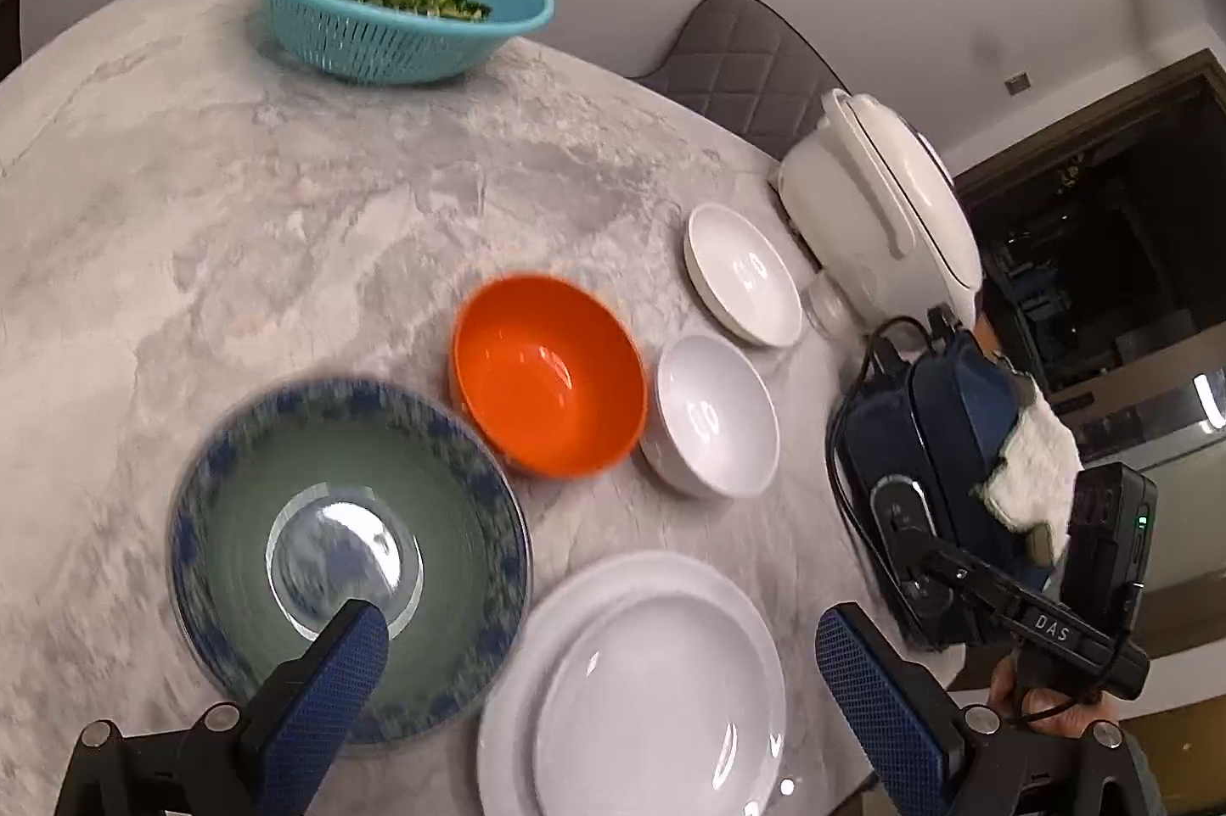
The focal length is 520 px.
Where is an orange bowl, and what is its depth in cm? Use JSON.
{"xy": [548, 375], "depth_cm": 30.1}
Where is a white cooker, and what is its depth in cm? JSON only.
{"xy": [863, 187], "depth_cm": 47.2}
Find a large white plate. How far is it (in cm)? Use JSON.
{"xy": [585, 597], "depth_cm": 26.0}
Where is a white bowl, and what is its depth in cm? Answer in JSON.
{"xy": [712, 440], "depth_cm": 37.9}
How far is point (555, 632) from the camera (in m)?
0.242
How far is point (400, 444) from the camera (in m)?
0.213
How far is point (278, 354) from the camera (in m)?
0.220
